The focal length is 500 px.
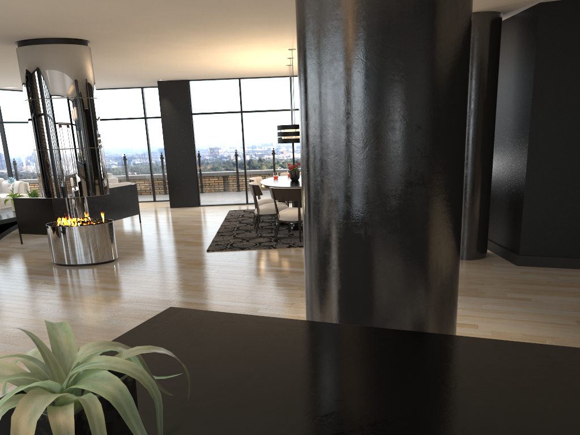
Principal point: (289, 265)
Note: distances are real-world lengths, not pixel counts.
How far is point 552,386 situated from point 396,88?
4.94 ft

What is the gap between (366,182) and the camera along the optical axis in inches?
87.6

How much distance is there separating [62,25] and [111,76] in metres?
4.66

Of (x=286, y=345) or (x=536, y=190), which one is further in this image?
(x=536, y=190)

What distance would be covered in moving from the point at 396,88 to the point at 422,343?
1313 millimetres

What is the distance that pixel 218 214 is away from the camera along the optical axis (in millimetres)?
10159

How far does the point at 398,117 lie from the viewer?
7.12 ft

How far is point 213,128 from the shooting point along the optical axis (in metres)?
11.1

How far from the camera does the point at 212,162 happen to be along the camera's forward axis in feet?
36.9

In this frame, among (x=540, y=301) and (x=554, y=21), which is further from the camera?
(x=554, y=21)

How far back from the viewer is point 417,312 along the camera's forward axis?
244cm

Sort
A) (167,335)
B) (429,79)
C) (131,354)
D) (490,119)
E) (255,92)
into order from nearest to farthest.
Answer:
(131,354), (167,335), (429,79), (490,119), (255,92)

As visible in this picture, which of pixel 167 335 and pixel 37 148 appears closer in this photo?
pixel 167 335

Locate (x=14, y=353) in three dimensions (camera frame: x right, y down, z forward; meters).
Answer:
(-2.15, 0.69, 3.91)

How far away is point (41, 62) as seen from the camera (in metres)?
5.84

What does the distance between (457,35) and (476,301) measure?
2.93 m

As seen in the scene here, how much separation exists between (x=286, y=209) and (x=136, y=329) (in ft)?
20.6

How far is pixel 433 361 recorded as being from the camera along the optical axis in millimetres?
1144

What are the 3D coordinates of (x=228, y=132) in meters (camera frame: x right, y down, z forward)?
(-1.36, -2.94, 11.09)

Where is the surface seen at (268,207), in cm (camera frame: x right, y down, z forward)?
(-34, -93, 799)

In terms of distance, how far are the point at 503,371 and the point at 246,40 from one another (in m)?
6.28

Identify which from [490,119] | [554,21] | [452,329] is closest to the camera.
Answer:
[452,329]

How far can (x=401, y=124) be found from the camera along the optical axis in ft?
7.16
